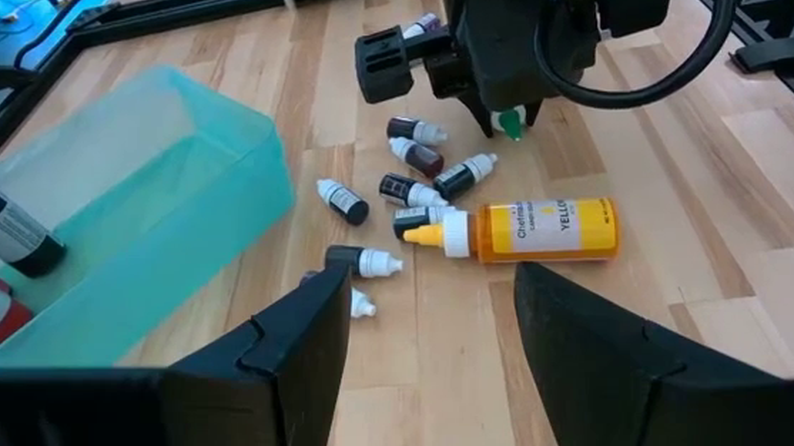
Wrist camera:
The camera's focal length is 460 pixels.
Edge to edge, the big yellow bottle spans 0.032 m.
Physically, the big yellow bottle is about 0.119 m in length.
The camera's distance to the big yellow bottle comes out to 0.249 m.
